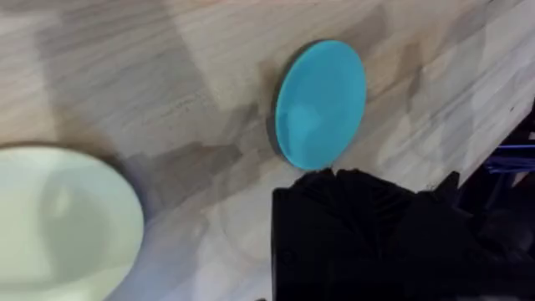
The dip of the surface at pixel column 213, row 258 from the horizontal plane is 0°.
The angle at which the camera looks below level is 47°.
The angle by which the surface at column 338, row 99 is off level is 4°.
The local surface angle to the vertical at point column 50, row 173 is 80°.
